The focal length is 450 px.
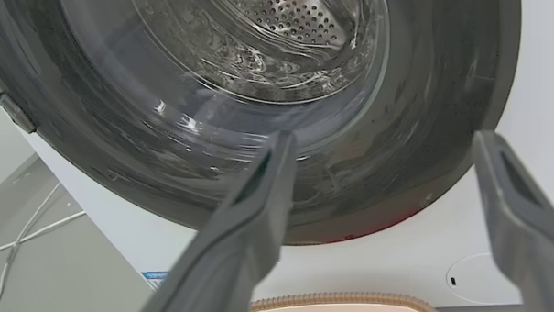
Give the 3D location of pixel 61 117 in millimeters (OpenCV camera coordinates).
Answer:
(-217, -42, 522)

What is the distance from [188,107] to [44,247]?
0.888 meters

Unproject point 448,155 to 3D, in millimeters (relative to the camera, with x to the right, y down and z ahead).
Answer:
(150, 0, 384)

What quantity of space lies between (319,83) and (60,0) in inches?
9.92

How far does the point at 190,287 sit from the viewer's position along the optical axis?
0.269 feet

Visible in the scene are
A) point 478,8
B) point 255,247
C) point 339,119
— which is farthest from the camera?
point 339,119

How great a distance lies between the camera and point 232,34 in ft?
1.598

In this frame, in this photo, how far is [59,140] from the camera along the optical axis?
21.24 inches

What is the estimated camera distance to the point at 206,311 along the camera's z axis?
80mm

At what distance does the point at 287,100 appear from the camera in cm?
50.3

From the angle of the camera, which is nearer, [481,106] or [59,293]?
[481,106]

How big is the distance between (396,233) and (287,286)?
0.680 ft

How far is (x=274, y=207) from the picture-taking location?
0.330 feet

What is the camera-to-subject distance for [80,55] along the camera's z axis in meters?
0.493

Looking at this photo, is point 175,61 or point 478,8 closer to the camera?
point 478,8

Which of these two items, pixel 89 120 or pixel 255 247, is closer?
pixel 255 247

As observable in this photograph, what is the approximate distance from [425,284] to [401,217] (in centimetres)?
20.0

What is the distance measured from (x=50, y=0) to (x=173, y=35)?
110 millimetres

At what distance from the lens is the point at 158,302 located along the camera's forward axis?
0.080 m

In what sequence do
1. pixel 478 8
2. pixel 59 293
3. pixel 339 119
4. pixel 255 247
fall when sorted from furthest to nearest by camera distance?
1. pixel 59 293
2. pixel 339 119
3. pixel 478 8
4. pixel 255 247

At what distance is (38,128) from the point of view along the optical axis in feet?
1.763

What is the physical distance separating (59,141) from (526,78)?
0.481m

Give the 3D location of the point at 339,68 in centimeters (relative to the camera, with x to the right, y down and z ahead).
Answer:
(6.2, -8.9, 45.4)
